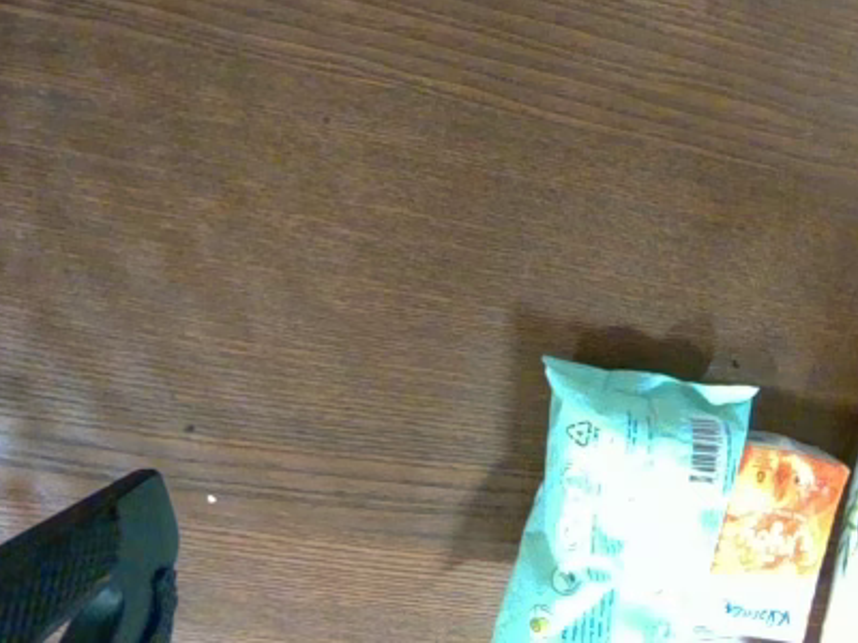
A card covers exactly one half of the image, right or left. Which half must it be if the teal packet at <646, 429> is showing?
Left.

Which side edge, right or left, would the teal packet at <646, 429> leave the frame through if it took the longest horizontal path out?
Left.

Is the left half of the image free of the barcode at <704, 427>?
Yes.

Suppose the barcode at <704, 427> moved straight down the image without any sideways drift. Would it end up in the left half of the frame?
No.

